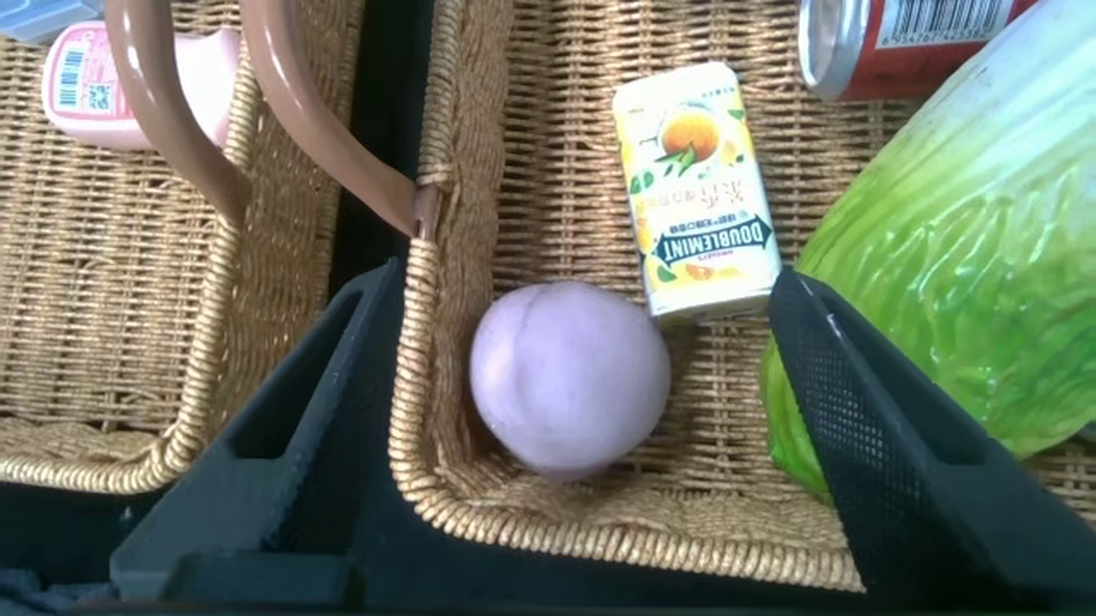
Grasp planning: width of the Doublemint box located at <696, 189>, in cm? ~4.1cm
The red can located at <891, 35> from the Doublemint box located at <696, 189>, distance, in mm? ~74mm
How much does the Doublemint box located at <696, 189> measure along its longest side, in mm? ~81mm
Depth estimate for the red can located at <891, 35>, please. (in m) ~0.167m
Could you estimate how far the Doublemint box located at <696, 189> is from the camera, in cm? ~17.6cm
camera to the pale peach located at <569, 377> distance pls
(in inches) ~6.7in
